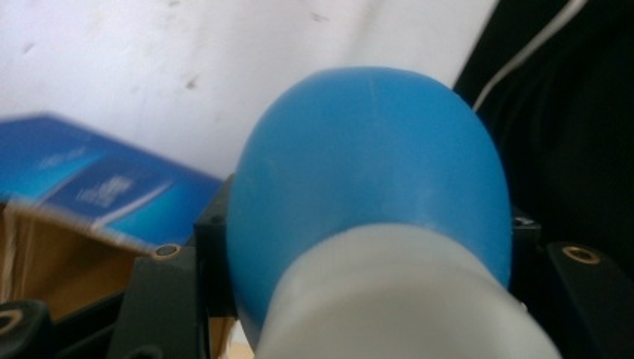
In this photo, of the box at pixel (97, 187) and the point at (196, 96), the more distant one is the point at (196, 96).
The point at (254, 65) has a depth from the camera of 13.0 inches.
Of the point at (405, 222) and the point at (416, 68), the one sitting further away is the point at (416, 68).
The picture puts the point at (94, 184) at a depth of 9.7 inches.
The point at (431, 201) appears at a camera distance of 2.9 inches.
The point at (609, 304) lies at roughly 2.6 inches from the camera.
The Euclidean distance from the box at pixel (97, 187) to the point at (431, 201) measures 10.1 inches.
